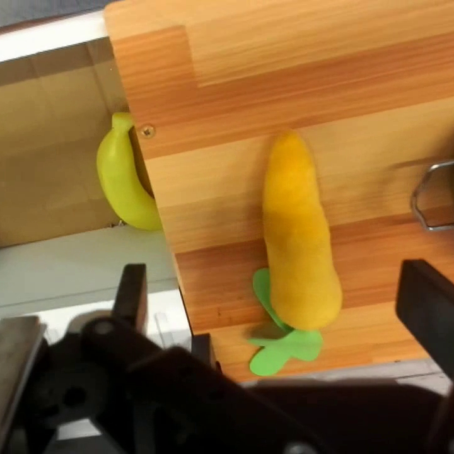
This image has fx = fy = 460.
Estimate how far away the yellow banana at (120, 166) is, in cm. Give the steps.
Physical size: about 7.5 cm
Opposite edges: (110, 130), (137, 228)
Size in pixels = sqrt((137 - 110)^2 + (228 - 130)^2) = 102 px
Depth = focal length * physical size / size in pixels = 460 * 7.5 / 102 = 33.8 cm
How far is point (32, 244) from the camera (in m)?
0.39
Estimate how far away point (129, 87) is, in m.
0.23
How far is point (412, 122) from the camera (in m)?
0.23
